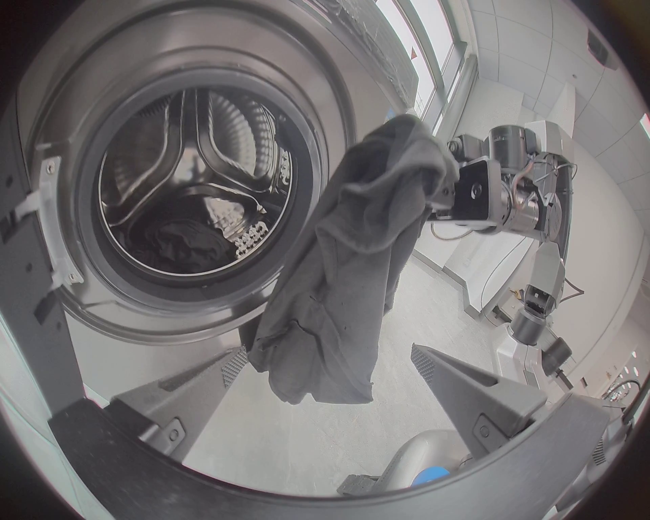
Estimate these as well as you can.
Quick one: depth of the spot at pixel 291,236? Report lengths in inches.

12.5

From the camera, how far is the spot at pixel 389,362? Report lengths in inches.

26.1

Which is farther from the spot the photo was taken from, the spot at pixel 403,108 or the spot at pixel 346,99?

spot at pixel 403,108

The spot at pixel 249,292 further away than the spot at pixel 399,326?

Nope.

Distance between the spot at pixel 389,362 and the spot at pixel 249,292 please
Report lengths in inches.

26.5

What distance separates the spot at pixel 351,132 from the camera? Report lengths in inches.

9.2

what's the real distance the spot at pixel 346,99 to the spot at pixel 399,326
Report lengths in inches.

39.8

Calculate the distance from the spot at pixel 403,108 to the spot at pixel 291,236. Report lengths in inches.

13.4

